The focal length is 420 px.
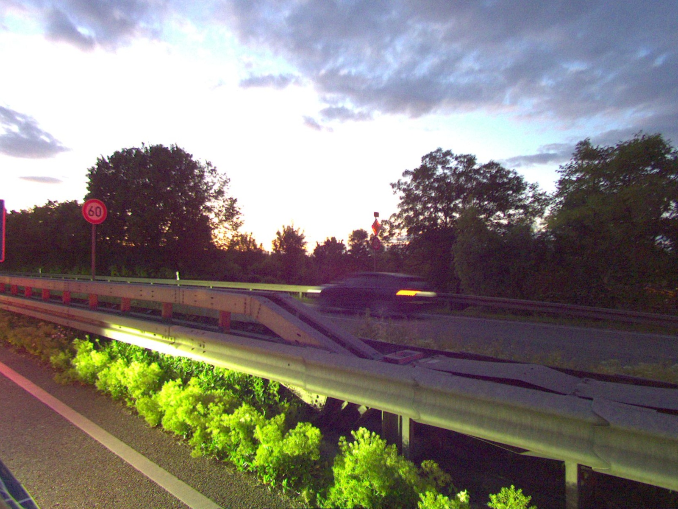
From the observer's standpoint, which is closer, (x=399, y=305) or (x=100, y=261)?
(x=399, y=305)

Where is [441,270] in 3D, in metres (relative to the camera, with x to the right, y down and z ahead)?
(8.25, 1.26, 34.33)

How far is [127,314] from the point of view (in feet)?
20.7

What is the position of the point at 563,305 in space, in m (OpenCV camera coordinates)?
(8.43, 1.85, 16.18)

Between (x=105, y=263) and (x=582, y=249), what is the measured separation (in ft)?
139

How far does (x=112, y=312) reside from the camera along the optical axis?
22.3ft

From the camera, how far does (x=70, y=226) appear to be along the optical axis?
44.7 meters

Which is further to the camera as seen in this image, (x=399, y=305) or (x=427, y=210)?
(x=427, y=210)

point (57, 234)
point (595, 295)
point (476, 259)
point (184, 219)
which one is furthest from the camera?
point (57, 234)

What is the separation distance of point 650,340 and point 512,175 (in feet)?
90.2

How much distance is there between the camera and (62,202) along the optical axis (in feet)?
176

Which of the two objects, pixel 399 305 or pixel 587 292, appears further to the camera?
pixel 587 292

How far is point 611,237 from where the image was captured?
16180 mm

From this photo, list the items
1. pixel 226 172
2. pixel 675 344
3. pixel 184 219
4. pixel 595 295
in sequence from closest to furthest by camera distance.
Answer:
pixel 675 344 → pixel 595 295 → pixel 184 219 → pixel 226 172

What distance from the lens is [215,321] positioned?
8.94 meters

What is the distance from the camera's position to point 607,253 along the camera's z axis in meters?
16.3

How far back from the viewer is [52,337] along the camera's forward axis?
659 cm

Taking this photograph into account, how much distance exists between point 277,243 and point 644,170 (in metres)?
31.8

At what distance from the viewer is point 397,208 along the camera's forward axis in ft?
116

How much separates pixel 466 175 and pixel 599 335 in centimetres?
2404

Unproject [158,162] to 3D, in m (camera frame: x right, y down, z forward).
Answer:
(-14.64, -7.23, 33.73)

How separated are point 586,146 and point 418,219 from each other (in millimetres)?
17903

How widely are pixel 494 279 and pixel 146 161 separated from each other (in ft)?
102
